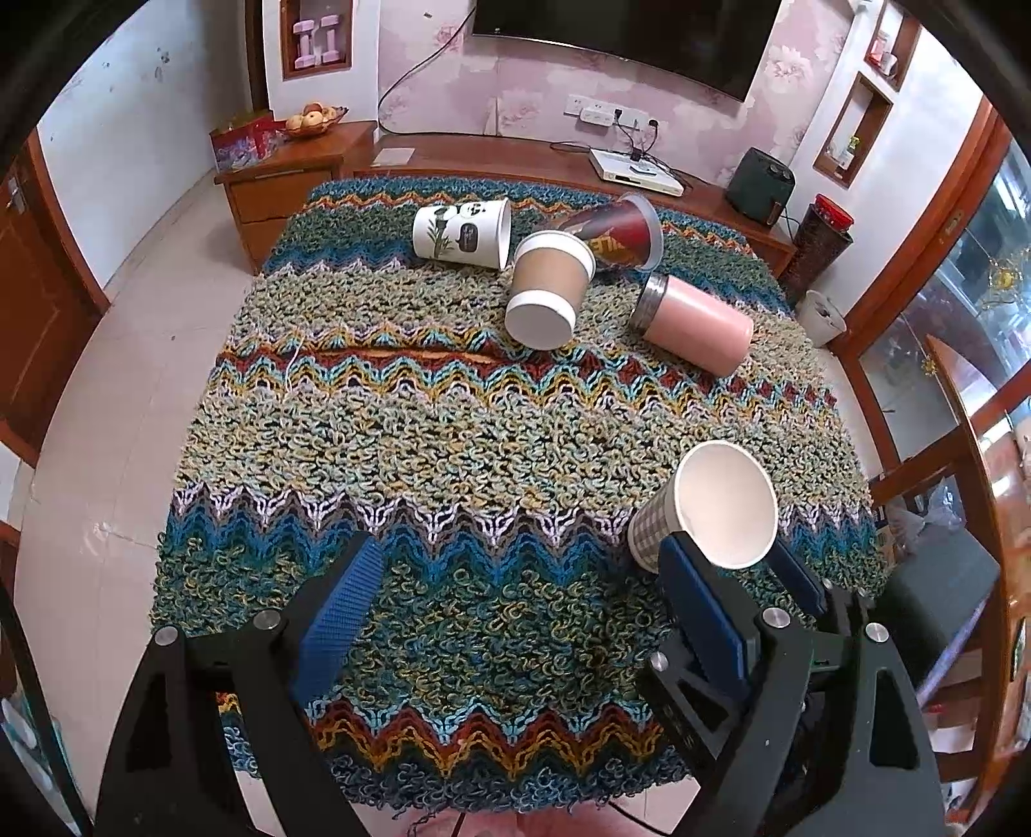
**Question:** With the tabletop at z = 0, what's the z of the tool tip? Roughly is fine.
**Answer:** About 12 cm

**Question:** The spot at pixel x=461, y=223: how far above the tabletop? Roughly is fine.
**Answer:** About 5 cm

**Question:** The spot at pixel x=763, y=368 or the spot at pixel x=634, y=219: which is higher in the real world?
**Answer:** The spot at pixel x=634, y=219

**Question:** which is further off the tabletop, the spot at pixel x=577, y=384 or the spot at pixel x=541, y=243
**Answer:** The spot at pixel x=541, y=243

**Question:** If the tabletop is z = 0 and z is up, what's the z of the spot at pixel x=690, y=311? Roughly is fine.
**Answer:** About 6 cm

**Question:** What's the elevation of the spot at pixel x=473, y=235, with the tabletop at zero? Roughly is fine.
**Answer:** About 5 cm

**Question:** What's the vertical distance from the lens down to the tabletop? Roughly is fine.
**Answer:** About 25 cm

